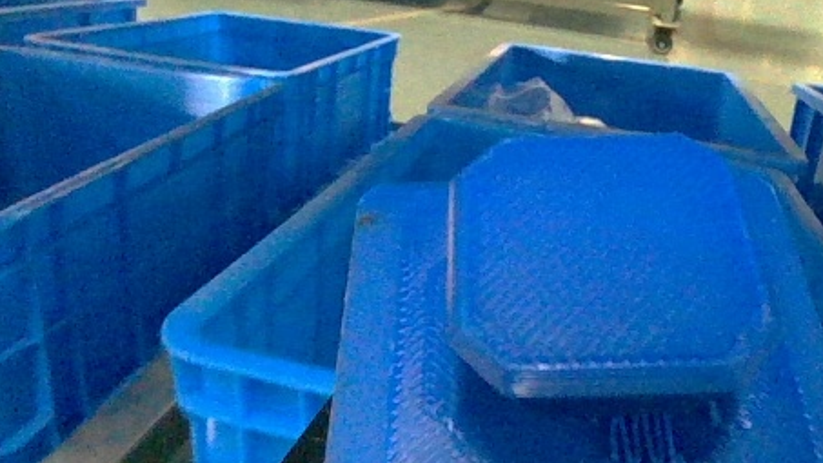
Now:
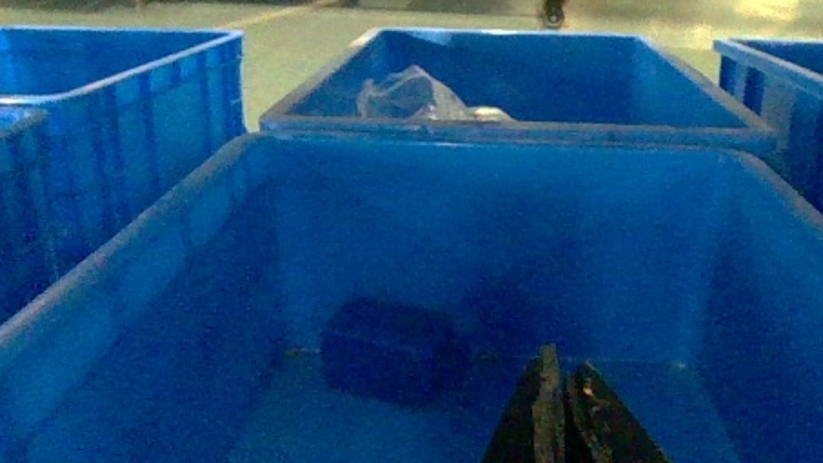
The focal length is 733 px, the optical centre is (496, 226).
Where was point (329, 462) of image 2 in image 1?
hidden
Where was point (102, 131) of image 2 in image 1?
[305, 102]
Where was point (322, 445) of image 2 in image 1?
hidden
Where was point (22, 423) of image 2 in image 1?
[320, 254]
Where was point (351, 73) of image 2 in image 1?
[487, 79]
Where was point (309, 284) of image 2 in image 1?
hidden
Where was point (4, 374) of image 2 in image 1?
[319, 225]
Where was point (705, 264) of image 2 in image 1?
hidden
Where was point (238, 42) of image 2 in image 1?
[395, 43]
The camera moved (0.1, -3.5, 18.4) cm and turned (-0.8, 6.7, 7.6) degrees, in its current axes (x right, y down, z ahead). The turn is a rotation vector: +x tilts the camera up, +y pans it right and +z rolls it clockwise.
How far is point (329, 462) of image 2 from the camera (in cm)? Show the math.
Match in image 1: hidden, so can't triangulate
Estimated depth ~ 41.5 cm
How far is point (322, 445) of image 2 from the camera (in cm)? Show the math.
Match in image 1: hidden, so can't triangulate
Estimated depth ~ 42.6 cm
